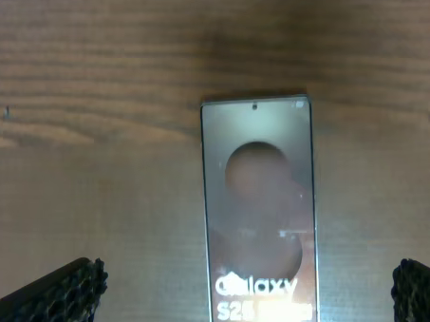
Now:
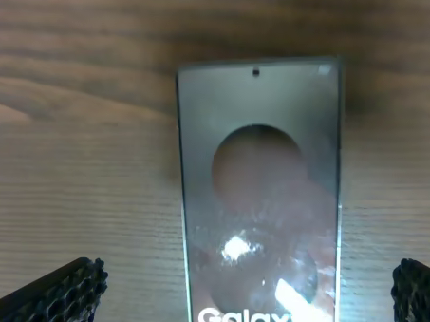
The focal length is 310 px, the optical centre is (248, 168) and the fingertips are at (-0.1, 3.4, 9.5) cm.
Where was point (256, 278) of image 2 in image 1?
[258, 253]
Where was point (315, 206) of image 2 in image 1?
[298, 200]
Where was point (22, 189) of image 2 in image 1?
[85, 194]
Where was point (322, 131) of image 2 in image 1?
[300, 146]
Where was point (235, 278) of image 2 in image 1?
[243, 252]
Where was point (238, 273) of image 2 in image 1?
[245, 248]
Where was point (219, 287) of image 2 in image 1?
[231, 260]
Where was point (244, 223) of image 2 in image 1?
[248, 212]
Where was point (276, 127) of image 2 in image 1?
[269, 143]
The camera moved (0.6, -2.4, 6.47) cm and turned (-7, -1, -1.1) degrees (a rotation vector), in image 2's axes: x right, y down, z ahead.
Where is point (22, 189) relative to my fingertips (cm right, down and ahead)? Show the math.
Same point in image 1: (85, 194)
Lens distortion: small
With the camera's turn undone = (85, 194) rotated by (7, 1, 1.1) degrees = (92, 153)
Disparity in x = 92 - 22 = 70 px
Pixels from centre = 92 - 248 = -156 px
Depth = (focal length * move right - pixels from centre * move ahead) / disparity = (310 * 0.6 - (-156) * 6.47) / 70 = (186 - (-1009.32)) / 70 = 1195.32 / 70 = 17.1 cm
Right of the camera ≈ -12.7 cm
Down from the camera ≈ 1.1 cm
Offset = (right, down, depth) - fingertips = (-12.7, 1.1, 17.1) - (-0.1, 3.4, 9.5) = (-12.6, -2.3, 7.6) cm
If I closed now, would that point be between the fingertips? no
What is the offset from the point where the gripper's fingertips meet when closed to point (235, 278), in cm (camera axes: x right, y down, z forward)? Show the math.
Same point in image 1: (243, 252)
Lens distortion: small
With the camera's turn undone = (243, 252) rotated by (7, 1, 1.1) degrees = (247, 212)
Disparity in y = 212 - 278 = -66 px
Pixels from centre = 212 - 168 = 44 px
Depth = (focal length * move down - pixels from centre * move ahead) / disparity = (310 * (-2.4) - 44 * 6.47) / (-66) = (-744 - 284.68) / (-66) = -1028.68 / (-66) = 15.6 cm
Right of the camera = (x - centre x) * depth / focal length = (235 - 248) * 15.6 / 310 = -0.7 cm
Down from the camera = (y - centre y) * depth / focal length = (278 - 168) * 15.6 / 310 = 5.5 cm
Offset = (right, down, depth) - fingertips = (-0.7, 5.5, 15.6) - (-0.1, 3.4, 9.5) = (-0.6, 2.1, 6.1) cm
If I closed now, would that point be between the fingertips? no
